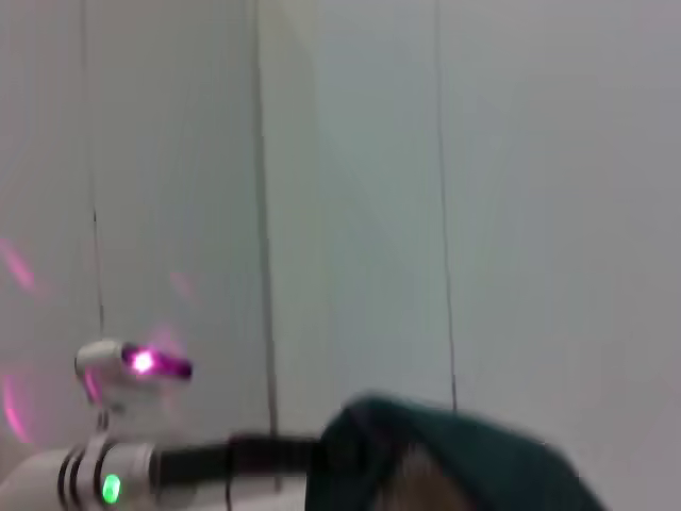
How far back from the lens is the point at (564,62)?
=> 0.60 metres
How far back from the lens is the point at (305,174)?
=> 1.21 metres
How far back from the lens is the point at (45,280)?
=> 1.34 metres
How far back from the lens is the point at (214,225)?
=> 1.43 metres
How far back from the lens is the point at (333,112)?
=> 1.06 metres
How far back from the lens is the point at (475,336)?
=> 0.75 metres
